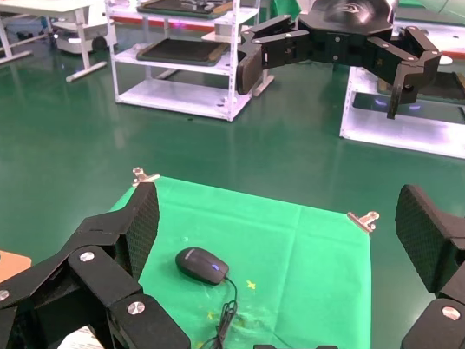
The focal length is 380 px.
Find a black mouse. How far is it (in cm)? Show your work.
Pixel: (198, 263)
Endpoints: (178, 253), (224, 276)
Apparent size = sqrt((224 - 178)^2 + (276 - 253)^2) = 51 px
Physical size: about 9.9 cm
Depth = focal length * physical size / apparent size = 380 * 9.9 / 51 = 73.8 cm
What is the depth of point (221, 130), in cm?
269.1
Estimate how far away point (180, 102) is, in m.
2.96
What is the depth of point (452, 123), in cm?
281.2
